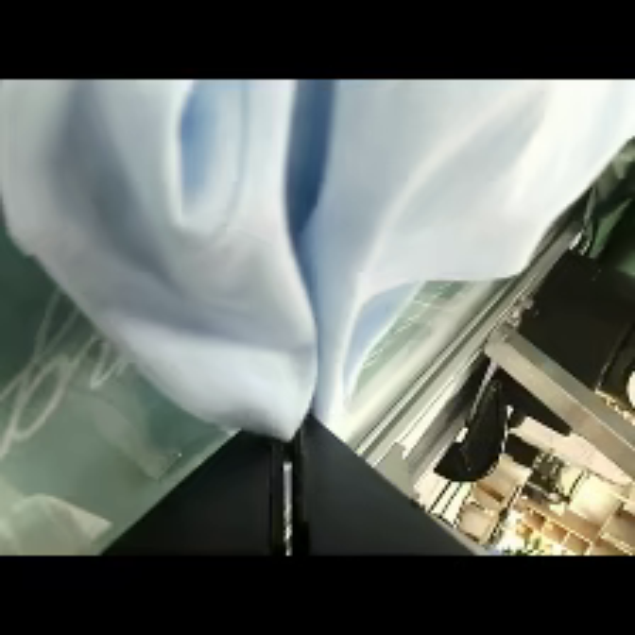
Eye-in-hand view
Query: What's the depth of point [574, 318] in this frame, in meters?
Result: 0.506
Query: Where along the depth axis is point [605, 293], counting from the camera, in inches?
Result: 20.1
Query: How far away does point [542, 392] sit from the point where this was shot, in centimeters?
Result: 45.2
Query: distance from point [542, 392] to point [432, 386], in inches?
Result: 3.8
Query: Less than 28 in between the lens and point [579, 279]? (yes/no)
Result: Yes
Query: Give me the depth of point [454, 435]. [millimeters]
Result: 577
